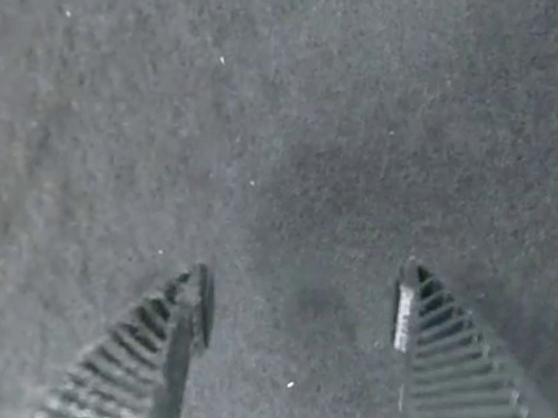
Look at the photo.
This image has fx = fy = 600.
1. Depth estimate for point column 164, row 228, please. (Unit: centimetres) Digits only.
14.8
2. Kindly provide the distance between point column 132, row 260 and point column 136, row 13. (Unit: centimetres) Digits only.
6.0
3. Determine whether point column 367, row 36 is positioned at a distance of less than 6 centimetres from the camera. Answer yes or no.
No
